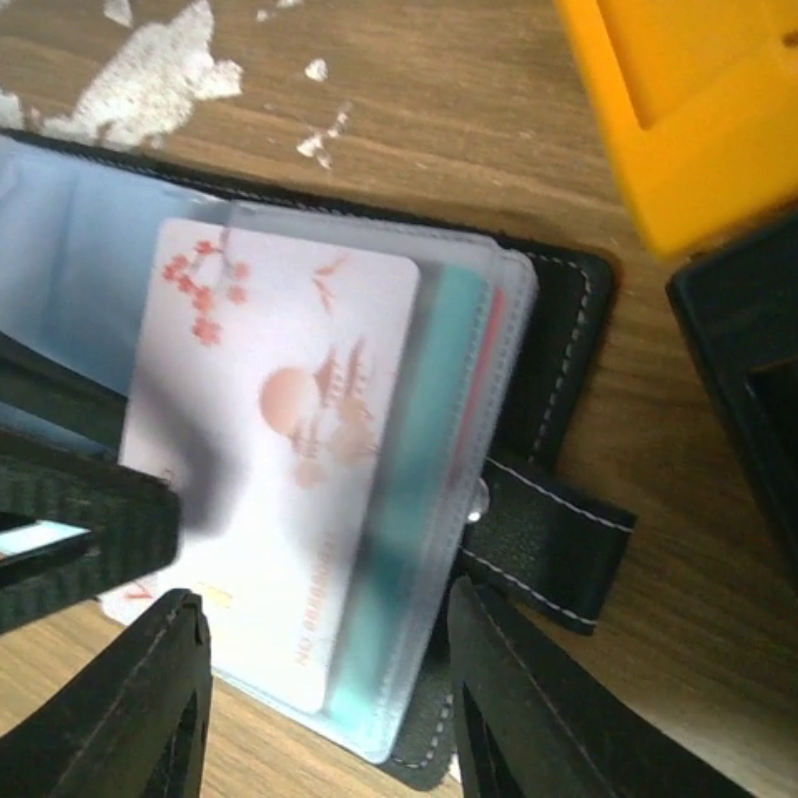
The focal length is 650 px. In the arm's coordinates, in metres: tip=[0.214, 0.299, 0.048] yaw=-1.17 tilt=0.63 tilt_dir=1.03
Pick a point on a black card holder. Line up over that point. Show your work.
Black card holder: pixel (526, 547)
Going straight down, the gripper lands at: (377, 591)
Offset right in the image ~ 0.025 m
Offset up in the image ~ 0.008 m
Image right, in the arm's axes = (cos(yaw), sin(yaw)) = (cos(-1.17), sin(-1.17)) = (0.390, -0.921)
Image up, in the arm's axes = (-sin(yaw), cos(yaw)) = (0.921, 0.390)
Move = offset right * image right + offset up * image up = 0.025 * (0.390, -0.921) + 0.008 * (0.921, 0.390) = (0.017, -0.020) m
New position = tip + move = (0.214, 0.299) + (0.017, -0.020) = (0.231, 0.279) m
Distance to move = sqrt(0.017**2 + (-0.020)**2) = 0.026 m
Already lined up (within 0.02 m)? 0.026 >= 0.02, so no
